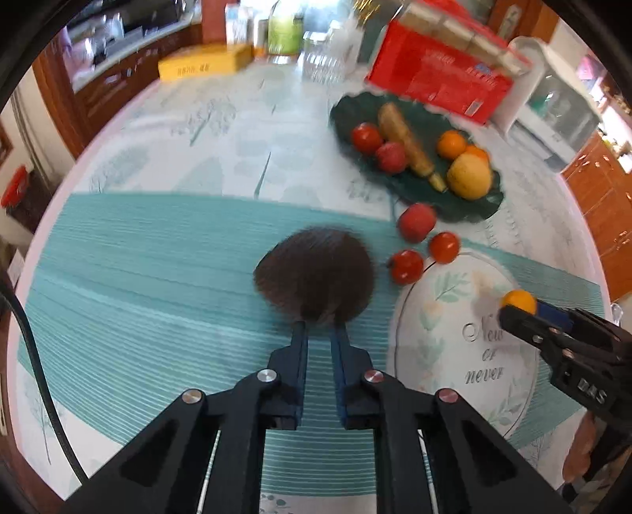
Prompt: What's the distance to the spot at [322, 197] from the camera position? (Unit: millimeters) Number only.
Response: 214

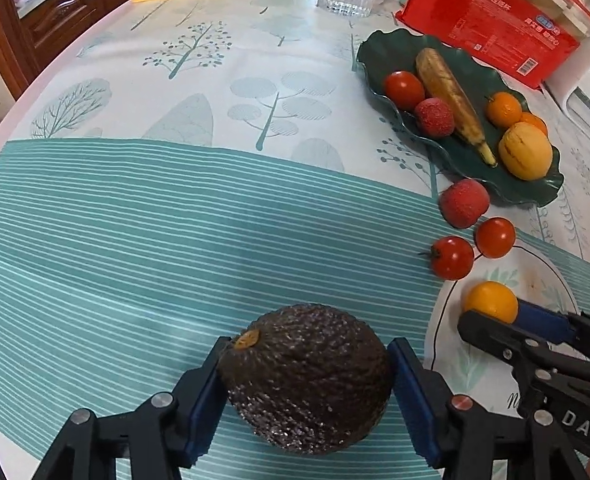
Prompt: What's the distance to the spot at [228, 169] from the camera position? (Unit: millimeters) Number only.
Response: 181

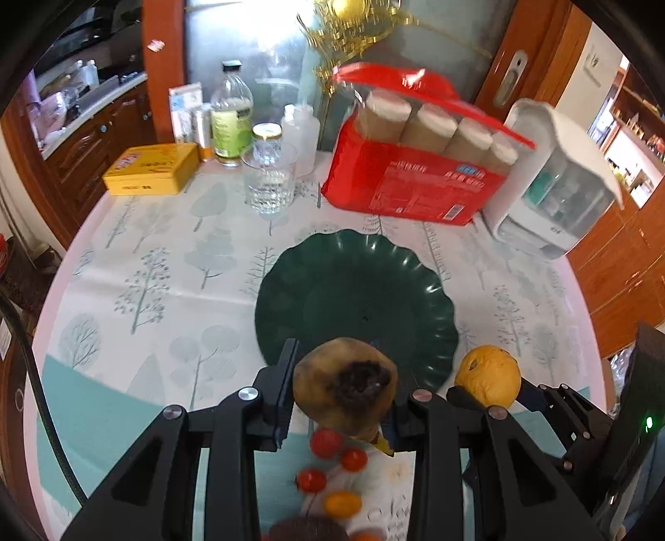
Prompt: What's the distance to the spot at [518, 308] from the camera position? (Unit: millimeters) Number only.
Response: 361

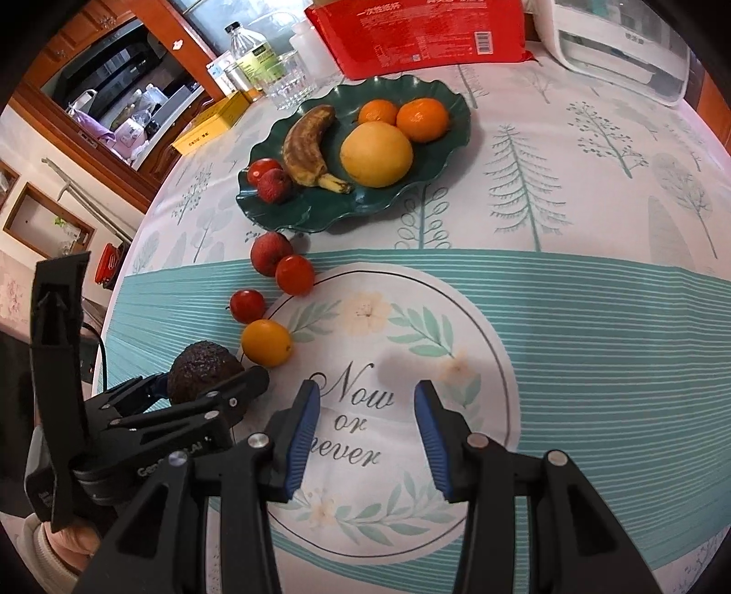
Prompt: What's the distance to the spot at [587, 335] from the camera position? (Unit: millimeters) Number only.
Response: 127

